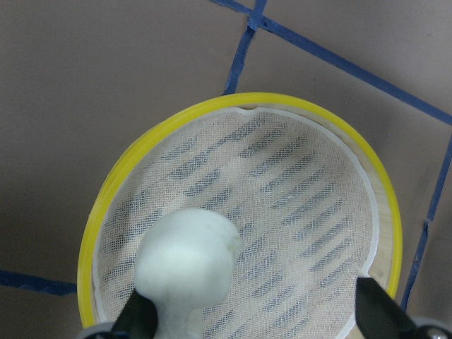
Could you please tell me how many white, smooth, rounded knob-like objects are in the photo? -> There is one white, smooth, rounded knob-like object.
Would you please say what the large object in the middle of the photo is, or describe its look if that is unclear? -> A round, yellow-rimmed item with a pale, mesh-like inside
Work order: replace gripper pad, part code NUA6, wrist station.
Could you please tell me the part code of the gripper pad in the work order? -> The gripper pad's part code is NUA6.
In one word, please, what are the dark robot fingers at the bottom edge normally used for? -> Gripping
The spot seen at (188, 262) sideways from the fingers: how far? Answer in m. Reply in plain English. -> The arm's lateral step to align the jaws with the spot seen at (188, 262) is 0.031 m left.
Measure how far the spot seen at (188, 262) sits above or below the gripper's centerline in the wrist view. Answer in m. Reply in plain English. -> To bring the jaws onto the spot seen at (188, 262) vertically in the wrist view, the gripper should travel 0.016 m up.
